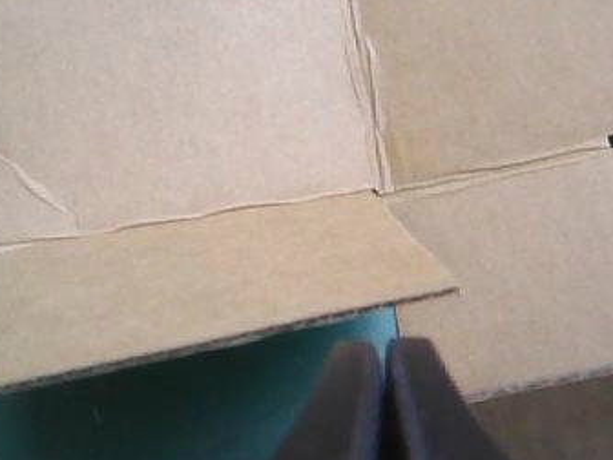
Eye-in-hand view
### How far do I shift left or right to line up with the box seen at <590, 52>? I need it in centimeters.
6.1 right

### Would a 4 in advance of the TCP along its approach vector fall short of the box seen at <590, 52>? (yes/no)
yes

